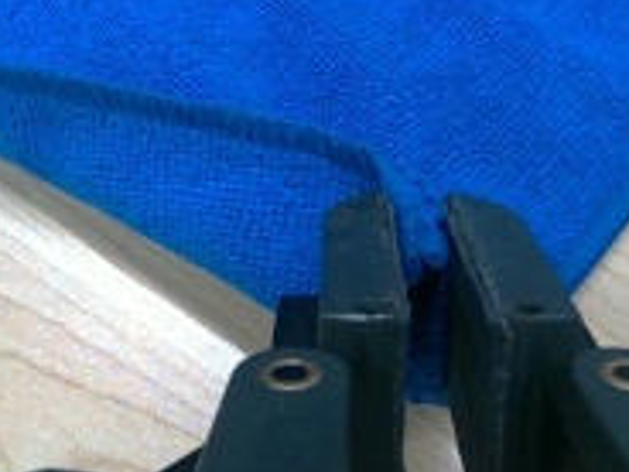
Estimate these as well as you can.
**Question:** Determine the additional camera distance of the spot at (87, 227) over the spot at (251, 418). Round it.
**Answer:** about 8 centimeters

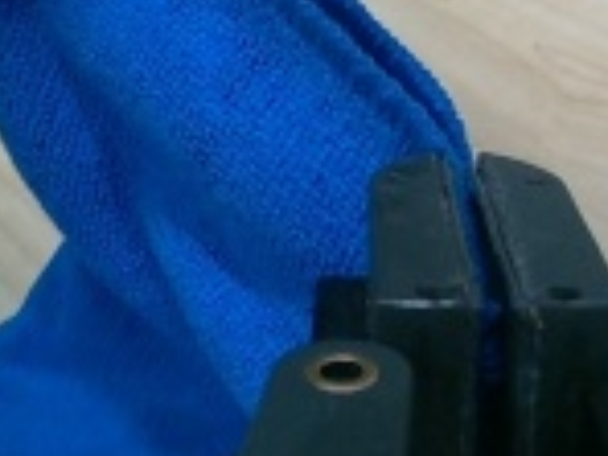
**Question:** Determine the additional camera distance of the spot at (490, 137) over the spot at (108, 404). Round it.
**Answer:** about 4 centimeters

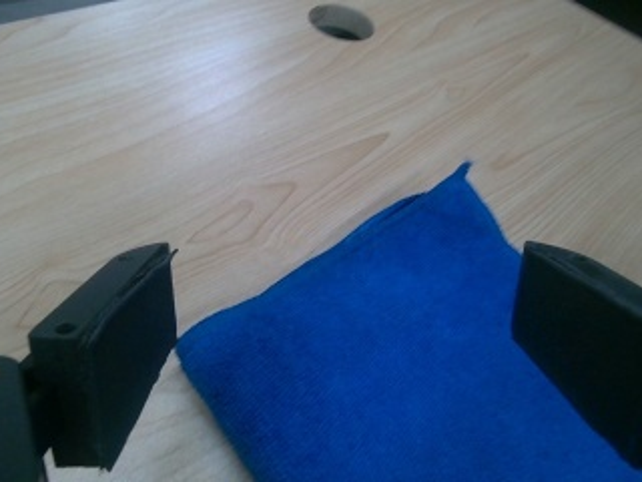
**Question:** Determine the additional camera distance of the spot at (440, 55) over the spot at (596, 286). Round it.
**Answer:** about 25 centimeters

